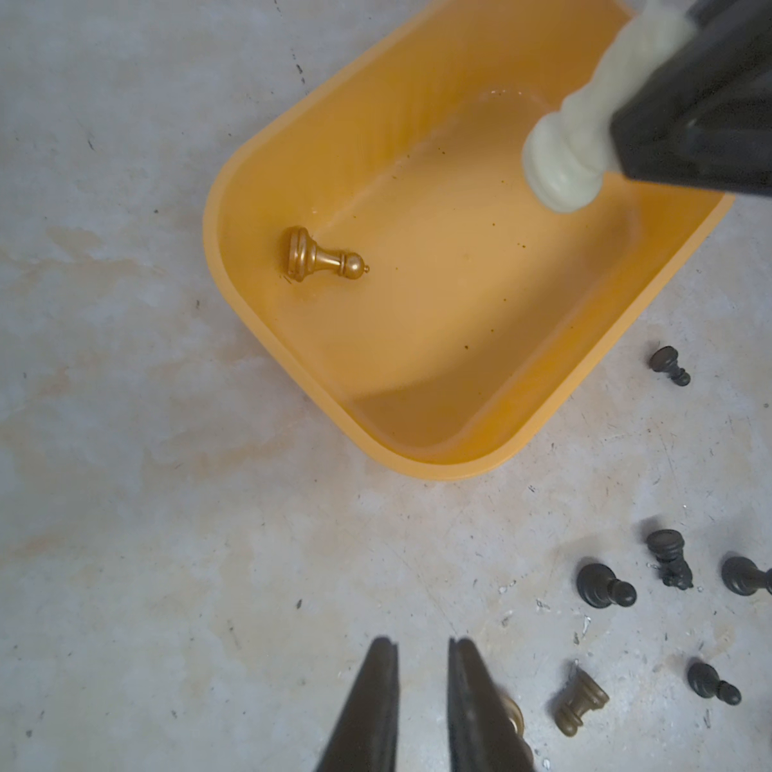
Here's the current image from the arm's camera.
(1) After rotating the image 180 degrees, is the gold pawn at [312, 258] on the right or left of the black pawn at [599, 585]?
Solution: right
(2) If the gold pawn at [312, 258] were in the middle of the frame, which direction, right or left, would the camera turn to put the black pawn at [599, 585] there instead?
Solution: right
